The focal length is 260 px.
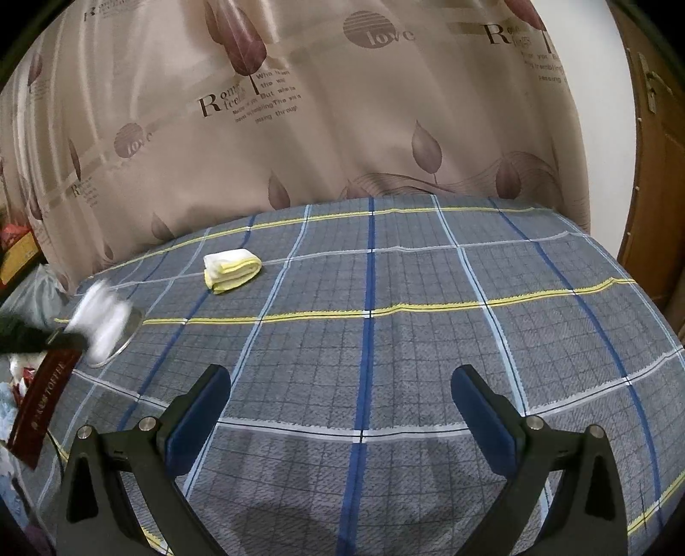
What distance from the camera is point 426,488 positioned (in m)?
0.101

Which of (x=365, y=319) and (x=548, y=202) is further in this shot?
(x=548, y=202)

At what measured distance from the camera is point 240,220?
0.456m

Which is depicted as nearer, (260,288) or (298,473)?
(298,473)

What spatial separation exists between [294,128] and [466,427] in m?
0.418

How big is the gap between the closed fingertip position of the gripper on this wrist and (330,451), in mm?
56

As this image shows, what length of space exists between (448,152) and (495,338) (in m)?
0.335

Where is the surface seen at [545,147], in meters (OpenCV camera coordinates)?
(0.362, -0.253, 0.308)

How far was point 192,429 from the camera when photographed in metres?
0.066

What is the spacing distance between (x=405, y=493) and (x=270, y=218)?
432 millimetres

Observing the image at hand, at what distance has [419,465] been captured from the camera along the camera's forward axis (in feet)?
0.371

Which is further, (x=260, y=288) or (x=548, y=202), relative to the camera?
(x=548, y=202)

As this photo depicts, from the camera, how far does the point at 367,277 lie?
268 millimetres

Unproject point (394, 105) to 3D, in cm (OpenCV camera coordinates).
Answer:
(8.3, -28.8, 33.2)

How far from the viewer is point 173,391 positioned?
184 mm

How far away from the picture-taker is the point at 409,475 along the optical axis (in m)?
0.110

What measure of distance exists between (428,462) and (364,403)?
5.6 centimetres

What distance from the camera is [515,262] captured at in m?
0.239

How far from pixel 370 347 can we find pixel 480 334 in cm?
8.6

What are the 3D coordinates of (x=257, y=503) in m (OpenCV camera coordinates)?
(-0.046, 0.117, 0.105)

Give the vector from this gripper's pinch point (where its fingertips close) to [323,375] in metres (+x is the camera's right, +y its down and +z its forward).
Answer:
(-0.013, 0.023, 0.050)

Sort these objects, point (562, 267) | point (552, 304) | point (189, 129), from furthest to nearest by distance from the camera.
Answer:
point (189, 129) > point (562, 267) > point (552, 304)

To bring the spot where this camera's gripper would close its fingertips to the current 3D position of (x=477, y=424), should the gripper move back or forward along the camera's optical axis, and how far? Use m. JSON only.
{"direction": "back", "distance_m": 0.055}

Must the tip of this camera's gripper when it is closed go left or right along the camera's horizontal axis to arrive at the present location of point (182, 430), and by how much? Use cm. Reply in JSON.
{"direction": "left", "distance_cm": 4.9}

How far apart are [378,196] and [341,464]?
39.8 centimetres

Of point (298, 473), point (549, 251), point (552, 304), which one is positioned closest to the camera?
point (298, 473)

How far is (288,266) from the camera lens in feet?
1.040
